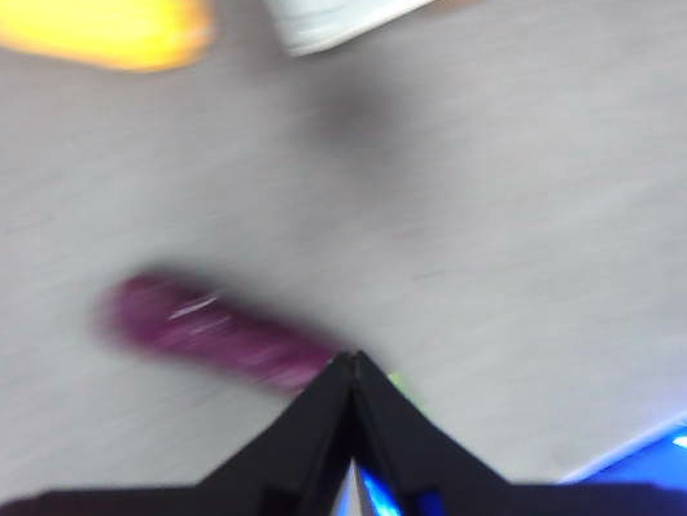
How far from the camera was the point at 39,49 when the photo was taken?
1.232 feet

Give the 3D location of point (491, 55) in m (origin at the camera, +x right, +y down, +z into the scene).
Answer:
(0.084, -0.116, 0.334)

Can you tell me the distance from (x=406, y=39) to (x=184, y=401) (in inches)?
9.53

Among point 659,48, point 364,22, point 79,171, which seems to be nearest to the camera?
point 364,22

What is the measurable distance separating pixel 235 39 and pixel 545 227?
0.21 meters

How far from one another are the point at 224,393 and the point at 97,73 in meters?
0.21

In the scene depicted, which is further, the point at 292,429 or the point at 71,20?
the point at 71,20

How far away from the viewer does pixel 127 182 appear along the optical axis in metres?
0.35

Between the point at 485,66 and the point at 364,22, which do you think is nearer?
the point at 364,22

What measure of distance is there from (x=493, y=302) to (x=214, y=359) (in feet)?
0.48

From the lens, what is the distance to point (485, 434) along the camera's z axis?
1.000ft

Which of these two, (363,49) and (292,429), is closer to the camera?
(292,429)

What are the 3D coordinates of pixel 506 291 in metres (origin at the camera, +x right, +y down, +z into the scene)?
(0.087, 0.018, 0.314)

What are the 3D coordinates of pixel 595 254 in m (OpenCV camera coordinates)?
(0.133, -0.002, 0.310)

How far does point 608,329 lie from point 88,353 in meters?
0.29

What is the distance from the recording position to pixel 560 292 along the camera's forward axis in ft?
1.02

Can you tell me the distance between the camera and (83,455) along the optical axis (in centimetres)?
33.2

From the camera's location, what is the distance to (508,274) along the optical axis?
0.32 metres

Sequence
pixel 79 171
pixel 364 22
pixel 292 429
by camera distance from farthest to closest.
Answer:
pixel 79 171, pixel 364 22, pixel 292 429

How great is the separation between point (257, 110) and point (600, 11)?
20.3cm

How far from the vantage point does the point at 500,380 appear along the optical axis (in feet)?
1.01

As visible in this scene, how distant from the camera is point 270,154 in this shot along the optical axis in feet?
1.13

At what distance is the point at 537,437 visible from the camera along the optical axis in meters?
0.30
